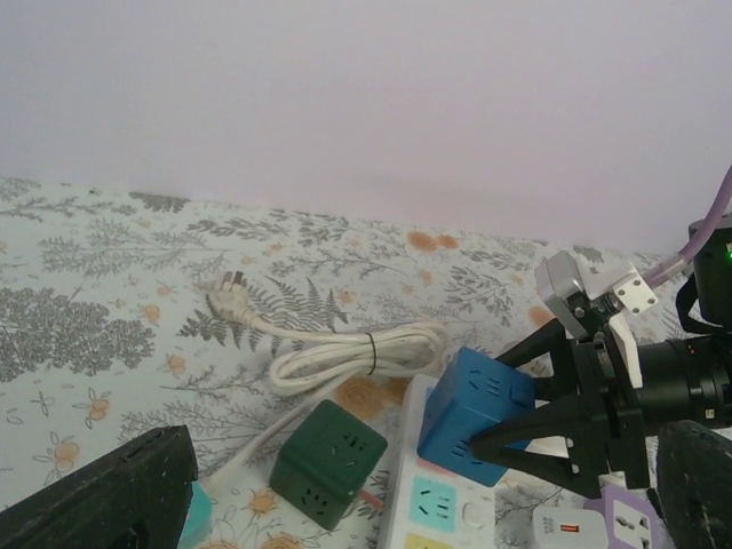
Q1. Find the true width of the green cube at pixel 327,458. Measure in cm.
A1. I'd say 5.6 cm.

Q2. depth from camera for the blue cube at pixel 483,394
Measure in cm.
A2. Around 32.2 cm.

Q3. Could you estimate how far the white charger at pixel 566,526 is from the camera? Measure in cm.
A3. 35.0 cm from the camera.

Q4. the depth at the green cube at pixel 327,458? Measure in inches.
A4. Roughly 12.6 in.

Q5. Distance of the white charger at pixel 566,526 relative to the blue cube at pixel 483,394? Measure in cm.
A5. Roughly 12.3 cm.

